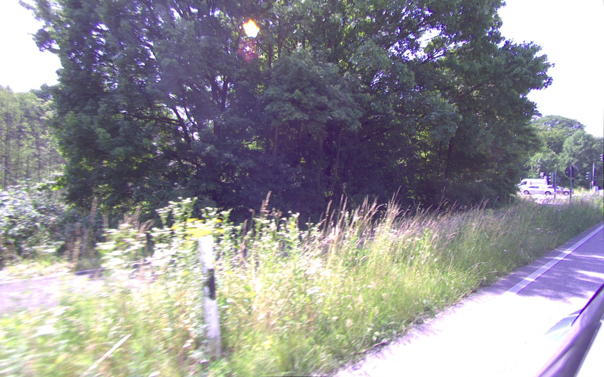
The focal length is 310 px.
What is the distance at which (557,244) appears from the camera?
24.7 ft

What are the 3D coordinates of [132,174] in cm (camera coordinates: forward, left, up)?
(985, 521, 32)

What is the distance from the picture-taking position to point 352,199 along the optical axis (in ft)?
52.9

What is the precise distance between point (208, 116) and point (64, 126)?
13.0ft

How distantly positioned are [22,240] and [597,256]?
1247 centimetres

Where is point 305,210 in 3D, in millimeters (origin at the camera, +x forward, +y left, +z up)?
(13876, -354, -1110)

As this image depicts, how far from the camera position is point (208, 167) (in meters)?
10.3

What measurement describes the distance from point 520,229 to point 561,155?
281ft

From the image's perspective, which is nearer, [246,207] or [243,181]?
[243,181]

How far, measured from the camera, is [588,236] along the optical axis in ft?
30.4

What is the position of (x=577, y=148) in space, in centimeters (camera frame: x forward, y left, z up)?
(7260, -6507, 813)

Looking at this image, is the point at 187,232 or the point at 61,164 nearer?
the point at 187,232

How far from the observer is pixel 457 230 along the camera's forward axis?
5.93 meters

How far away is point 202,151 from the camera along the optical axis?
331 inches

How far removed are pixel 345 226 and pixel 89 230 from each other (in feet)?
28.2

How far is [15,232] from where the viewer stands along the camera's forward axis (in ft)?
22.5

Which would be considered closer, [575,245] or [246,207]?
[575,245]

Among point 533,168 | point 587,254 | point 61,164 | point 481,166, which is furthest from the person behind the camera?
point 533,168

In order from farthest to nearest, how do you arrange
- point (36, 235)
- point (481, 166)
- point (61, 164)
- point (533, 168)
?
point (533, 168)
point (481, 166)
point (61, 164)
point (36, 235)

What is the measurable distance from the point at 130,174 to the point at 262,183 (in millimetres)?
4205

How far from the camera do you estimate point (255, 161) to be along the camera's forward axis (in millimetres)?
10404

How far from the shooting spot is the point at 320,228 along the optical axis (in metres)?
11.7

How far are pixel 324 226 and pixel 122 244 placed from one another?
6.61 m
